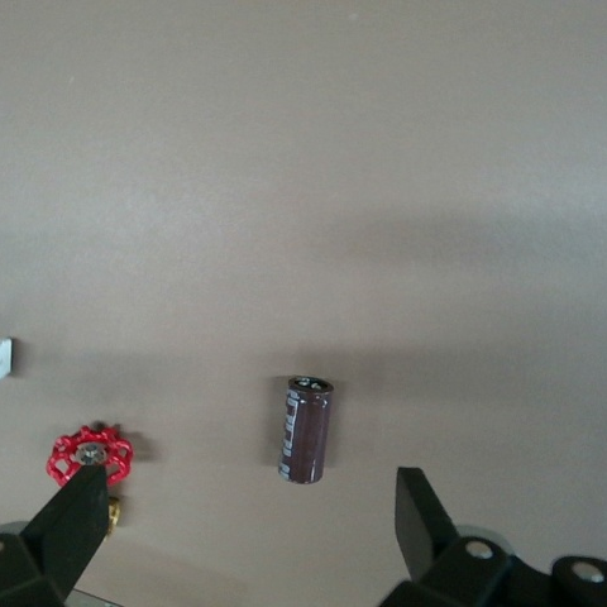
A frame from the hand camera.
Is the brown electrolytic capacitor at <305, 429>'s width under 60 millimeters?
yes
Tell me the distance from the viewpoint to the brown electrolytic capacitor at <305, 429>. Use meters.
I'd estimate 0.301 meters.
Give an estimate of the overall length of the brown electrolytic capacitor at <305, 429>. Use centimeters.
About 6.5 centimeters.
